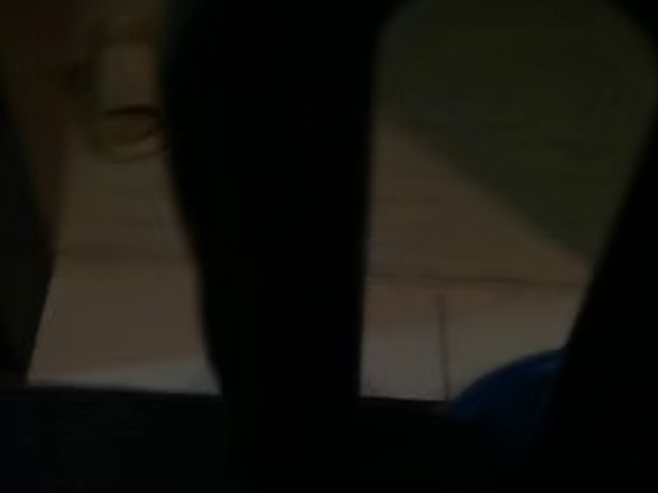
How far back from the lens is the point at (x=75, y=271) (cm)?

90.1

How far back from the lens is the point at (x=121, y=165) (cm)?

99.6

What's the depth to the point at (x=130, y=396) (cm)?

81.8

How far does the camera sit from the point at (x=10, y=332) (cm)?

77.7

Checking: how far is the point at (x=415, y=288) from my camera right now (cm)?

91.4

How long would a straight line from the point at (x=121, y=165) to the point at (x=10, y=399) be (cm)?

29.5

